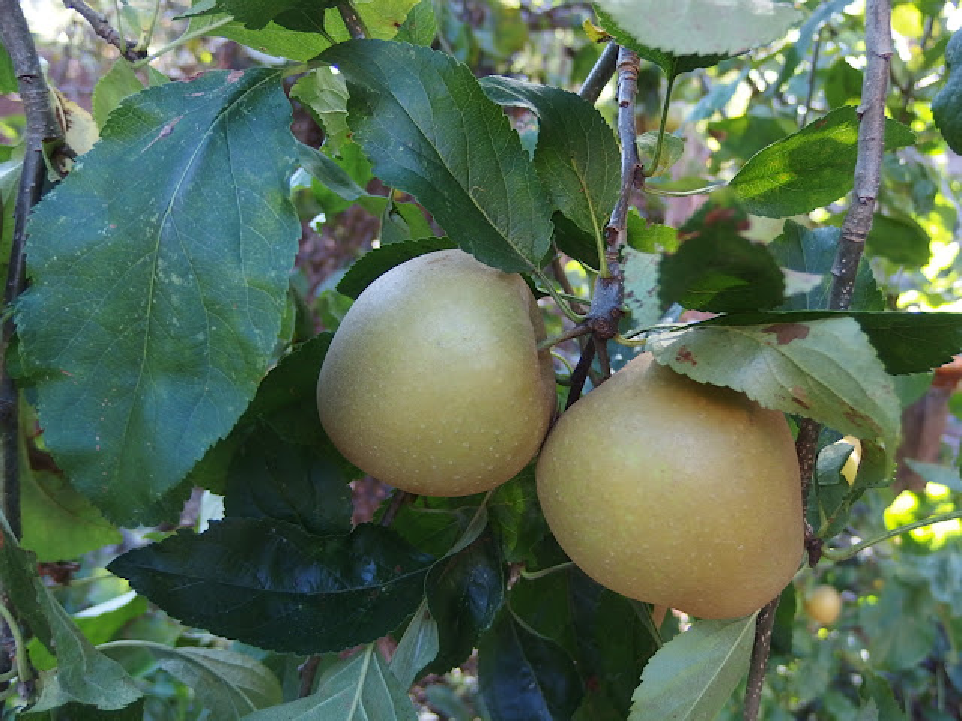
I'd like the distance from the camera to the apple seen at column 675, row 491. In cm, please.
32.5
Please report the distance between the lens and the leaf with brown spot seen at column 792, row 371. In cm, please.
31.2
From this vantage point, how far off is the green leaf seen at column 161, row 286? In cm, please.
33.6
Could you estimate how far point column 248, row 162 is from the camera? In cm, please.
35.1
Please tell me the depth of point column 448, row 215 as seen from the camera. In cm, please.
35.3
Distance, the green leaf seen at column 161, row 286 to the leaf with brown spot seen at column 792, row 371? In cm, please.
15.9
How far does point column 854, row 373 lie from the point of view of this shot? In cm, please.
30.3
